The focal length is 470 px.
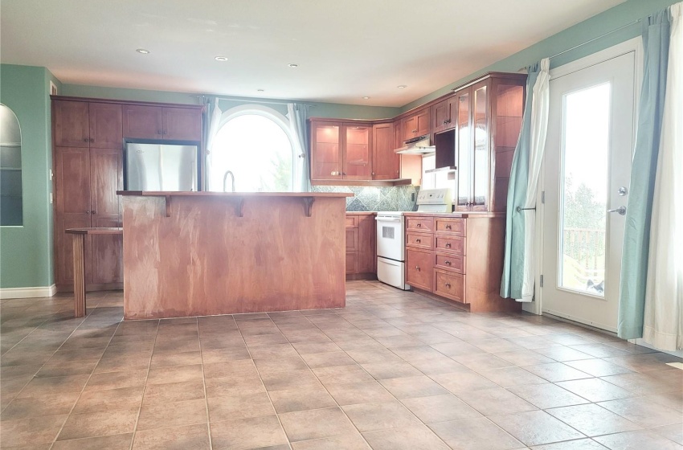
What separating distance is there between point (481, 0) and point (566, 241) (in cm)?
214

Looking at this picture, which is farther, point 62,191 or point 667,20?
point 62,191

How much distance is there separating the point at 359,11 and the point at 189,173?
3.23 metres

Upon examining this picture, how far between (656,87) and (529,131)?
133 centimetres

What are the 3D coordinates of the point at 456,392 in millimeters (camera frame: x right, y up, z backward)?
(602, -881, -2469)

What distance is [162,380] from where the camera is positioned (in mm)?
2662

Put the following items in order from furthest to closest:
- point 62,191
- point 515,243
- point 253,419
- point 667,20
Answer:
point 62,191
point 515,243
point 667,20
point 253,419

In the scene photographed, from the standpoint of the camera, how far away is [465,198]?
5012 millimetres

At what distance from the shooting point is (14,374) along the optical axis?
2748mm

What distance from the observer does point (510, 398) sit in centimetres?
239

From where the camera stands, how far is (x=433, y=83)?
609 centimetres

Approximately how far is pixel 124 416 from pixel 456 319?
288 cm

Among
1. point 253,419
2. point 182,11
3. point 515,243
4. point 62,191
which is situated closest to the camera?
point 253,419

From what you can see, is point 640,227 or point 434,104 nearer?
point 640,227

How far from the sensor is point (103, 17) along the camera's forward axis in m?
3.87

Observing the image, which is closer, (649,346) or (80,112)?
(649,346)

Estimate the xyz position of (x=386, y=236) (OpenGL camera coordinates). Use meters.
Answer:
(0.60, -0.15, -6.19)

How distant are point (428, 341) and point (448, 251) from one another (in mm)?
1514

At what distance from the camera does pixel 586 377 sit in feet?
8.91

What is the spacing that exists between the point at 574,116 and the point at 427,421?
3.12 metres

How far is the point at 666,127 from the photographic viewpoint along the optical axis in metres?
3.05

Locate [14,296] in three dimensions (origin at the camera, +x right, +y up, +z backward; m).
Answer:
(-3.67, -0.81, -5.27)

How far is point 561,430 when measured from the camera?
80.3 inches
